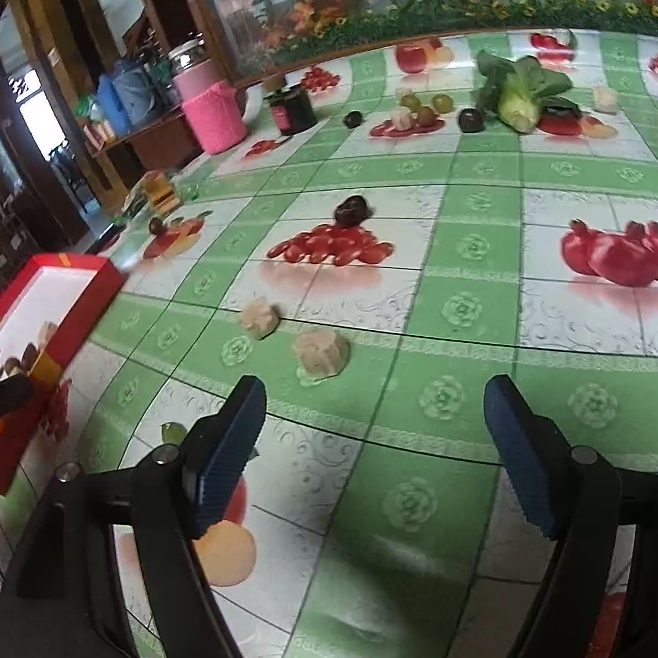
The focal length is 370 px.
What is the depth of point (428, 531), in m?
0.11
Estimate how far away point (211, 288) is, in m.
0.26
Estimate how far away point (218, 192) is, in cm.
38.9
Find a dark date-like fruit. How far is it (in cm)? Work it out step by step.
Position in the image: (352, 210)
Endpoints: (337, 223), (366, 201)
Span in the image = sqrt((366 - 337)^2 + (223 - 201)^2) = 36 px
Physical span: about 2.6 cm
Depth = focal length * physical span / span in the image = 370 * 2.6 / 36 = 26.7 cm
